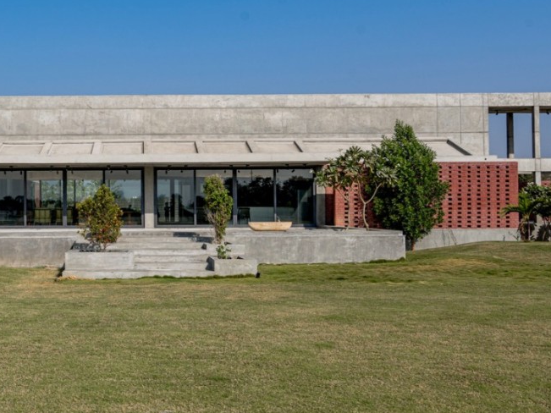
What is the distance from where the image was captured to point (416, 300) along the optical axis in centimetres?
1381

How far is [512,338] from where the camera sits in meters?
10.0

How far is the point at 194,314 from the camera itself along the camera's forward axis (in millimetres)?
11734

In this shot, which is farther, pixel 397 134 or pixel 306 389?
pixel 397 134

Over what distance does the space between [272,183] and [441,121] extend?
10.1 meters

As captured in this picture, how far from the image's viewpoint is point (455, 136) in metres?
34.2

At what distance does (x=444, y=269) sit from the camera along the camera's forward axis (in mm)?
20635

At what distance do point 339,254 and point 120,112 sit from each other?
14398 millimetres

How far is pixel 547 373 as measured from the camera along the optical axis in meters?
8.10

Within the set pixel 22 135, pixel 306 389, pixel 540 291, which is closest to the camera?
pixel 306 389

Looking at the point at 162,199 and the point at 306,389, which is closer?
the point at 306,389

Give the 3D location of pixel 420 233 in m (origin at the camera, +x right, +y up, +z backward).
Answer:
(5.06, -0.91, -26.82)

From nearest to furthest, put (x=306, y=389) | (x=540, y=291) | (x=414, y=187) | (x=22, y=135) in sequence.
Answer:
1. (x=306, y=389)
2. (x=540, y=291)
3. (x=414, y=187)
4. (x=22, y=135)

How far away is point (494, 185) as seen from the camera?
28.8 metres

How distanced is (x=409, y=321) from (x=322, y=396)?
4.51 m

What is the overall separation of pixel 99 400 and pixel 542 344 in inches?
224

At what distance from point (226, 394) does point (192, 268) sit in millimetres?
11956

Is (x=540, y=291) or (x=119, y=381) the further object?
(x=540, y=291)

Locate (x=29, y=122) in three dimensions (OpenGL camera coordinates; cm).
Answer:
(-1088, 370, -3127)

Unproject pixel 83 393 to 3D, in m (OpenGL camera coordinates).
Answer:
(-1.82, -1.78, -6.91)

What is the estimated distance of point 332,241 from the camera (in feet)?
71.1

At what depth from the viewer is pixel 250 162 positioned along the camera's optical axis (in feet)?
88.7

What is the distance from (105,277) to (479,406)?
41.5 feet
